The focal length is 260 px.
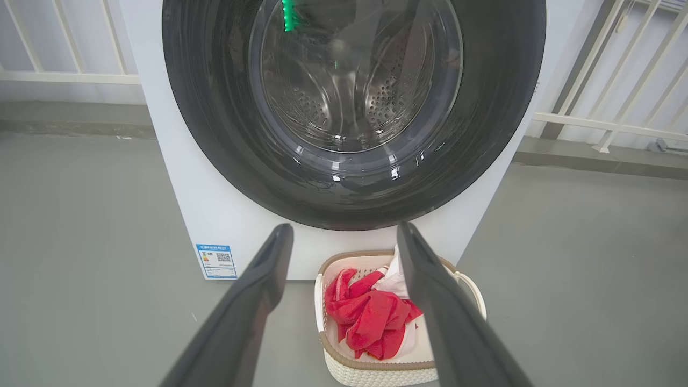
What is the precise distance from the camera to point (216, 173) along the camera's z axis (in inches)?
18.06

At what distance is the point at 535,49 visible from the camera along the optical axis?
0.328m

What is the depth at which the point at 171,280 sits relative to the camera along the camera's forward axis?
64.8cm

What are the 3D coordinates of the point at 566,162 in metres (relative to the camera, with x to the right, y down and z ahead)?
(1.256, -0.246, 1.435)

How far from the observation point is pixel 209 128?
38.0cm

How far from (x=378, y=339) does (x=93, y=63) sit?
5.160 ft

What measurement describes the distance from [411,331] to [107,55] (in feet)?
5.162

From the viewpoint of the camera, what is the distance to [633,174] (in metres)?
1.455

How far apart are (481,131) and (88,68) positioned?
1.594 meters

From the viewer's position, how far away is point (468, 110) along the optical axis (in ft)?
1.277

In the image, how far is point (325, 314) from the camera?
0.516m

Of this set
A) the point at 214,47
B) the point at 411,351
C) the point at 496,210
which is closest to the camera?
the point at 214,47

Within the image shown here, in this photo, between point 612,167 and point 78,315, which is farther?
point 612,167

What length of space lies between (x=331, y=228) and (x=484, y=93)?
33.4cm

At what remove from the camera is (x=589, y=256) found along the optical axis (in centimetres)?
87.2

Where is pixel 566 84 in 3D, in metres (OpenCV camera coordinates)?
(1.207, -0.667, 1.367)

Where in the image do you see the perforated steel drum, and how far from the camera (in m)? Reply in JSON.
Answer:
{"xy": [333, 102], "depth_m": 0.431}

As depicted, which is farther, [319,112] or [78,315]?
[78,315]
